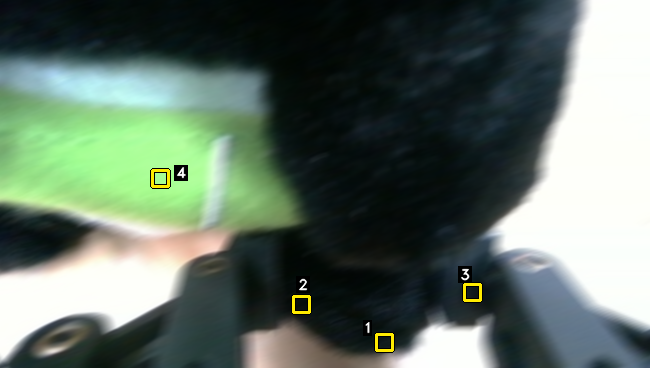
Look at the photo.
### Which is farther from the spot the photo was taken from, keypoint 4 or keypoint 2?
keypoint 2

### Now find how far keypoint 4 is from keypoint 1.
about 62 millimetres

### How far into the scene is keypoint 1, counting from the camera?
about 79 millimetres

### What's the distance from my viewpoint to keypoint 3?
about 76 millimetres

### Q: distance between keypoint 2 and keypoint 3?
about 41 millimetres

